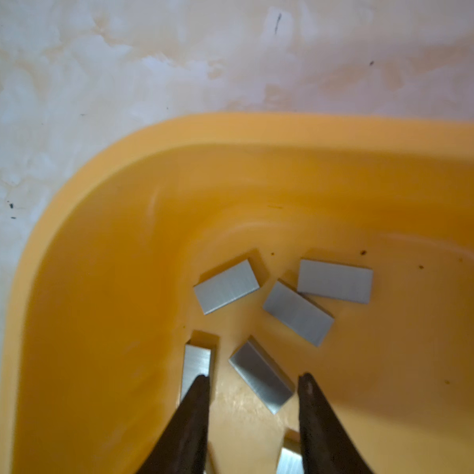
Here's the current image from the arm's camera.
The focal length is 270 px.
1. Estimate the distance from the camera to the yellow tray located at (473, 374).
9.8 centimetres.
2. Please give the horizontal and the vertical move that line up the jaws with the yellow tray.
Right 8.3 centimetres, then up 0.1 centimetres.
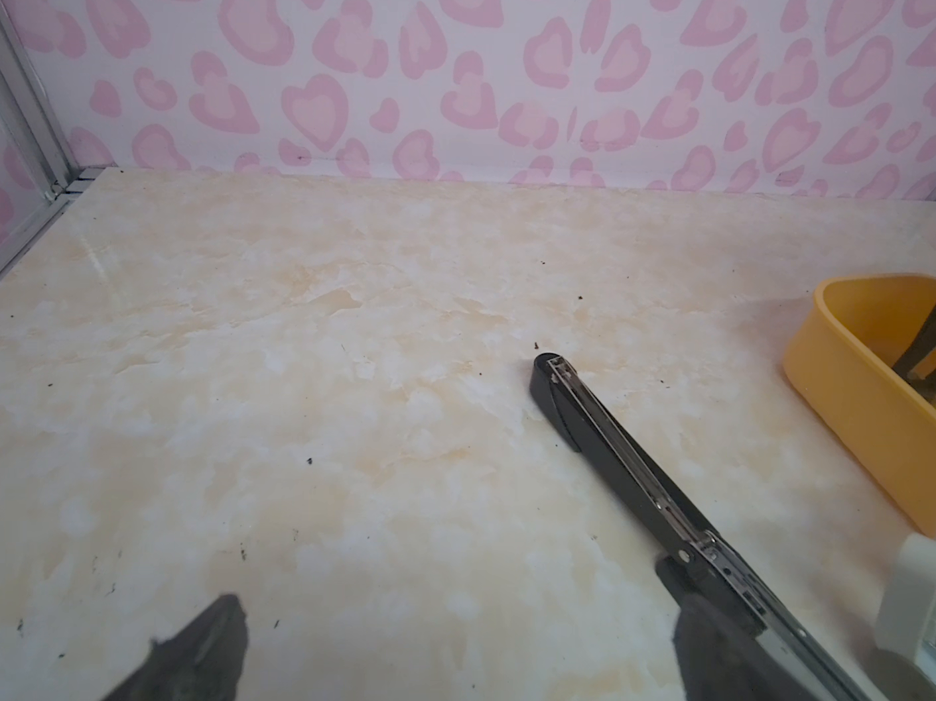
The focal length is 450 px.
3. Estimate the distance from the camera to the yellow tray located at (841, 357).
30.8 centimetres.
